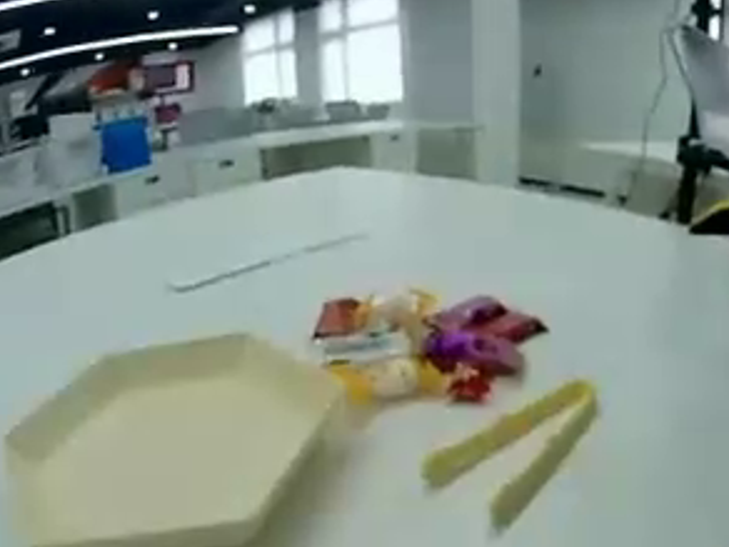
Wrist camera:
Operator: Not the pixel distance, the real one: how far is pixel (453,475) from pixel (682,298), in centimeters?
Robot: 39.6
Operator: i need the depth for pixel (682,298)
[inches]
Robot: 20.1
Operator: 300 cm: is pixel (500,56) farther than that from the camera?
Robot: yes
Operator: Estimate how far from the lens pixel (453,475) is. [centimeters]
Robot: 27.1
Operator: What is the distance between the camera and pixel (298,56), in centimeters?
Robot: 655.9
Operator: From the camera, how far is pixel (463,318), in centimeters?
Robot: 43.1
